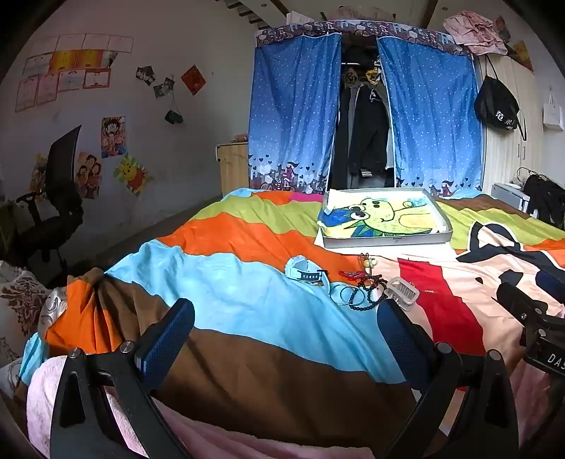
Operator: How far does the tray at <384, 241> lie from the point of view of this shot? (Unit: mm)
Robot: The depth is 469 mm.
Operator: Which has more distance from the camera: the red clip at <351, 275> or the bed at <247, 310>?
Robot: The farther one is the red clip.
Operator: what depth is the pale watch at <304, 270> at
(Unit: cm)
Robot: Estimated at 42.2 cm.
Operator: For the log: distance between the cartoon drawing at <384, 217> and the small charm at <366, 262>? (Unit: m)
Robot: Roughly 0.181 m in a straight line.
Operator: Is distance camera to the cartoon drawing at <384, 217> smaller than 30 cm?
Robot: No
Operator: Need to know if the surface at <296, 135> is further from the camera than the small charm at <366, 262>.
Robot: Yes
